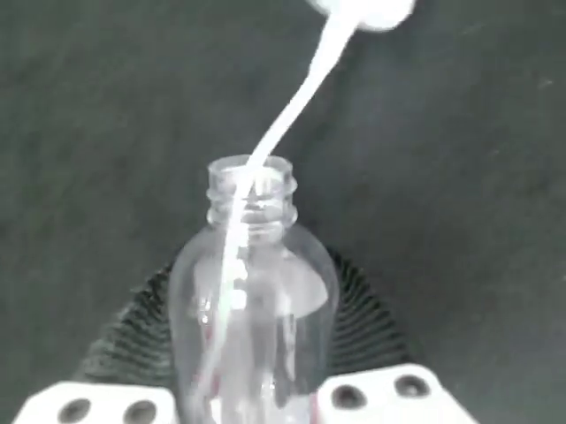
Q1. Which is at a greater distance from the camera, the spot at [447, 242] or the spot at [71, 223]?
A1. the spot at [447, 242]

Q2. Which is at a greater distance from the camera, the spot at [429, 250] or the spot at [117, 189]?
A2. the spot at [429, 250]

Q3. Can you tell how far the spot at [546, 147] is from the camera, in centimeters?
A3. 13.0 centimetres

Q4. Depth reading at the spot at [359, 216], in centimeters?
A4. 12.5 centimetres

